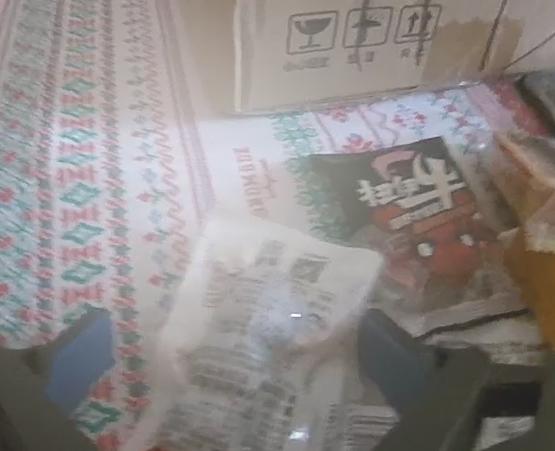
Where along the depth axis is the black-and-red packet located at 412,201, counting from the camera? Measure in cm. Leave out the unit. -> 18.5
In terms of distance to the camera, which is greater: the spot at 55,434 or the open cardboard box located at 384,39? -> open cardboard box located at 384,39
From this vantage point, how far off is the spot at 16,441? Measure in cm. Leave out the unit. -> 6.6
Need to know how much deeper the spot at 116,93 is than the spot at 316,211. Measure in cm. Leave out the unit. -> 3.5
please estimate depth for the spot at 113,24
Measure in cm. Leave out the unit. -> 27.0
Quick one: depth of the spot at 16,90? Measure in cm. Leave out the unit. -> 23.1
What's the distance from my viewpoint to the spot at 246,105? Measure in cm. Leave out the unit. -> 21.6
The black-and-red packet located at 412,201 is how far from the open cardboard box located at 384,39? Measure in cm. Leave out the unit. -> 7.3
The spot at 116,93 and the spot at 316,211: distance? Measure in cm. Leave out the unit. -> 11.3
